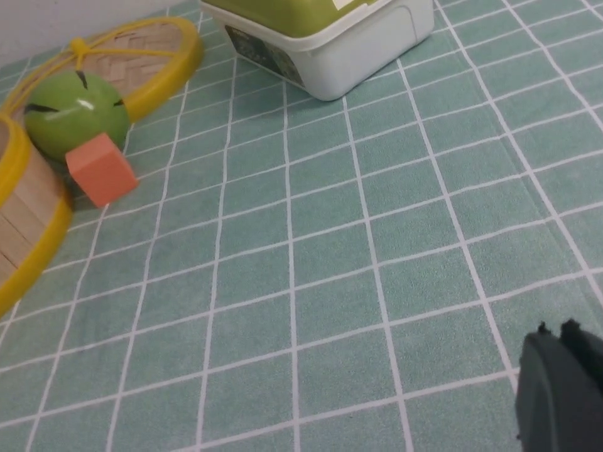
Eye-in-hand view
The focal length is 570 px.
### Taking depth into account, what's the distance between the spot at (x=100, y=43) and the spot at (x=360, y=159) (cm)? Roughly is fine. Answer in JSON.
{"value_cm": 39}

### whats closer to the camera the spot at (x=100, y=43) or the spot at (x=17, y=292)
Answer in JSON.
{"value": "spot at (x=17, y=292)"}

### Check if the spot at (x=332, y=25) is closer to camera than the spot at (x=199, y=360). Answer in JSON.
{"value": false}

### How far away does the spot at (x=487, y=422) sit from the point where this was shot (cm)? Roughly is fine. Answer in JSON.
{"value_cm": 23}

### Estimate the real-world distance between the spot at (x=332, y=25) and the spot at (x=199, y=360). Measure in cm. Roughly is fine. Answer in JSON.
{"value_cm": 25}

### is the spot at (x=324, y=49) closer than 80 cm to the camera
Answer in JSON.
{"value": true}

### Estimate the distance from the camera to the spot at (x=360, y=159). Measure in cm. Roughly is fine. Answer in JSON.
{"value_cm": 38}

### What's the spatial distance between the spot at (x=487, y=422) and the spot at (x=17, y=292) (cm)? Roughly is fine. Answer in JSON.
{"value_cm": 32}

